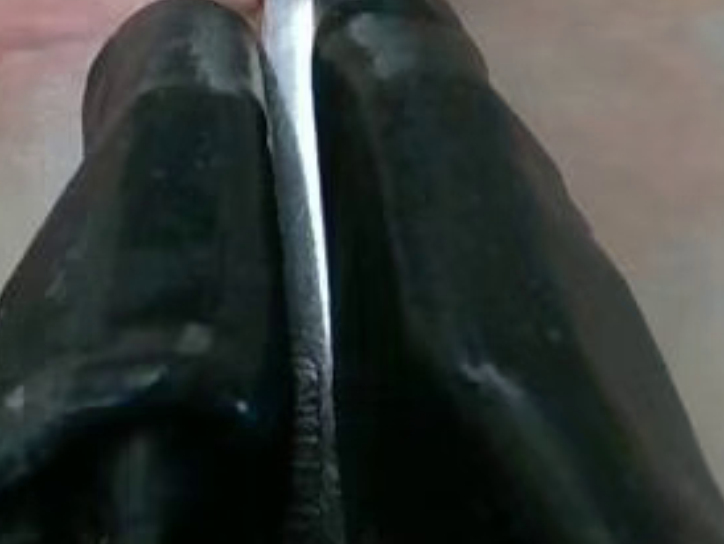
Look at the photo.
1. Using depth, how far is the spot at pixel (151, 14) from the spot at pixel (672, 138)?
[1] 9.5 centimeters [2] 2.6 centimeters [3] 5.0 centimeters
[3] 5.0 centimeters
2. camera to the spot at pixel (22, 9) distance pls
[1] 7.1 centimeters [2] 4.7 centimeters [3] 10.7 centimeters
[3] 10.7 centimeters
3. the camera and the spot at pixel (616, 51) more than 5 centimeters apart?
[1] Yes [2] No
[1] Yes
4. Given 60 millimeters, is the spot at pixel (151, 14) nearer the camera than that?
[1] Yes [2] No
[2] No
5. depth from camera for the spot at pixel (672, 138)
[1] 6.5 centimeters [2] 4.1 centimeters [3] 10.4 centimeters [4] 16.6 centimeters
[3] 10.4 centimeters
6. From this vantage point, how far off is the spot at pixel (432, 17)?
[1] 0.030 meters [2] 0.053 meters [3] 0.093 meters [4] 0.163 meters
[3] 0.093 meters
